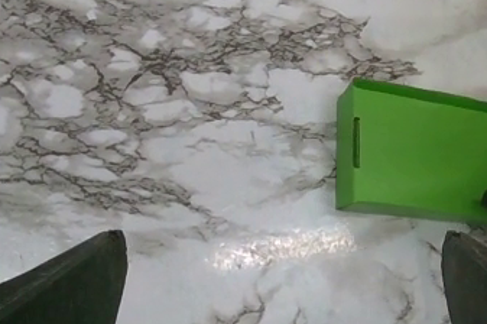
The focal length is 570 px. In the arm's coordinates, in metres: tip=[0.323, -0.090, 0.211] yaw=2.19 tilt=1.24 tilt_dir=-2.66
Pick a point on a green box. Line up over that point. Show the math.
Green box: at (422, 152)
Going straight down, the gripper lands at: (165, 312)
Offset right in the image ≈ 0.158 m
Offset up in the image ≈ 0.107 m
Image right, in the arm's axes = (cos(yaw), sin(yaw)) = (cos(2.19), sin(2.19)) = (-0.580, 0.814)
Image up, in the arm's axes = (-sin(yaw), cos(yaw)) = (-0.814, -0.580)
Move = offset right * image right + offset up * image up = 0.158 * (-0.580, 0.814) + 0.107 * (-0.814, -0.580) = (-0.179, 0.067) m
Goal = tip + move = (0.323, -0.090) + (-0.179, 0.067) = (0.144, -0.023) m
Length of the move = sqrt((-0.179)^2 + 0.067^2) = 0.191 m
Already lined up (within 0.02 m)? 0.191 >= 0.02, so no
